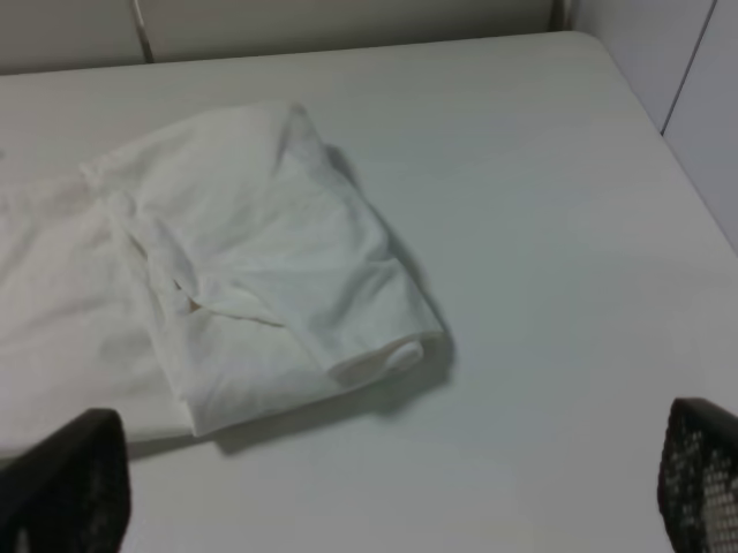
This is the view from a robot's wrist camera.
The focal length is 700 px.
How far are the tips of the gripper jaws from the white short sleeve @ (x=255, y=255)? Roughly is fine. 38 centimeters
